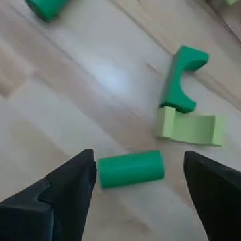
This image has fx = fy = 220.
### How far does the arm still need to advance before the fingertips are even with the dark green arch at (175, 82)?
The fingertips would come level with the dark green arch at (175, 82) after a forward move of 0.116 m.

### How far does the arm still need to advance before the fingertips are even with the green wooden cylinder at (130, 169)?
The fingertips would come level with the green wooden cylinder at (130, 169) after a forward move of 0.077 m.

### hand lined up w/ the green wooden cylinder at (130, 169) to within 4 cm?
No

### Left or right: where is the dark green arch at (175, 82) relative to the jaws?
Compared with the jaws, the dark green arch at (175, 82) is off to the right.

